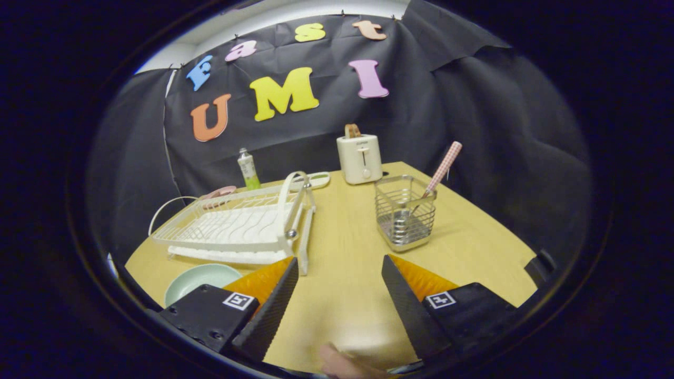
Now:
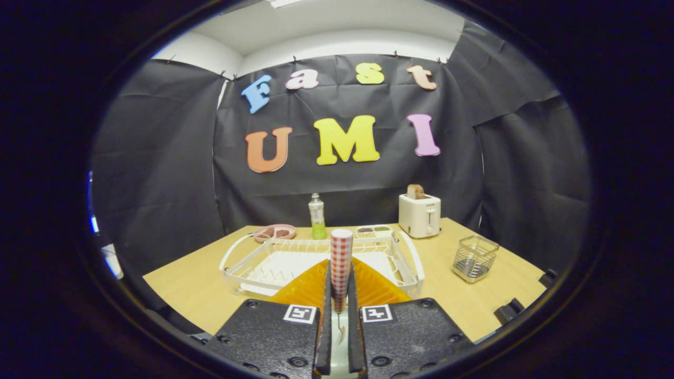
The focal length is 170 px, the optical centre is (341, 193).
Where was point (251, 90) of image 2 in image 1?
[194, 72]
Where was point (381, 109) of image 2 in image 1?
[320, 60]
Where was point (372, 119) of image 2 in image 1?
[308, 69]
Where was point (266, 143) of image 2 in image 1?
[208, 113]
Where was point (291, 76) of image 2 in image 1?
[231, 50]
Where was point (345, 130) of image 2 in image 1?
[281, 84]
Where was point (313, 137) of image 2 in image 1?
[250, 97]
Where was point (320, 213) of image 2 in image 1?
[250, 167]
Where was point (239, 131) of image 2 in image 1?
[185, 110]
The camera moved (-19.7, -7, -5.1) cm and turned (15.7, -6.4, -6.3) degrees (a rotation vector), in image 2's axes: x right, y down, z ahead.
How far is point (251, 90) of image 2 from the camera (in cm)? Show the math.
Same point in image 1: (194, 72)
Lens distortion: too large to triangulate
Depth by eye ≈ 88.8 cm
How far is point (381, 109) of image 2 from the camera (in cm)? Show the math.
Same point in image 1: (320, 60)
Lens distortion: too large to triangulate
Depth by eye ≈ 89.8 cm
